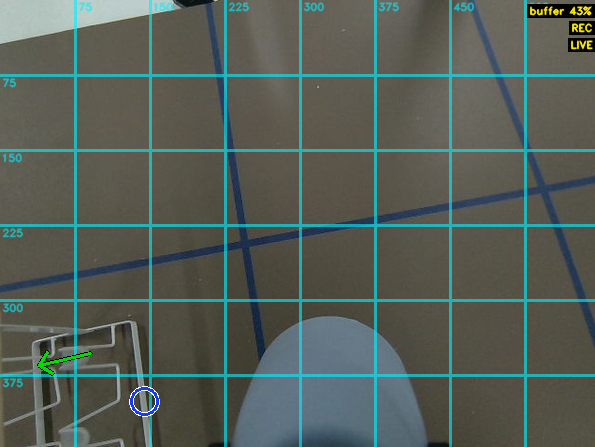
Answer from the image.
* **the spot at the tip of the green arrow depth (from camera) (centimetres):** 54.8
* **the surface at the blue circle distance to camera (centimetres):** 53.0
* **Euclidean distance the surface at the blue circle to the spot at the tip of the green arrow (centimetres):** 14.6
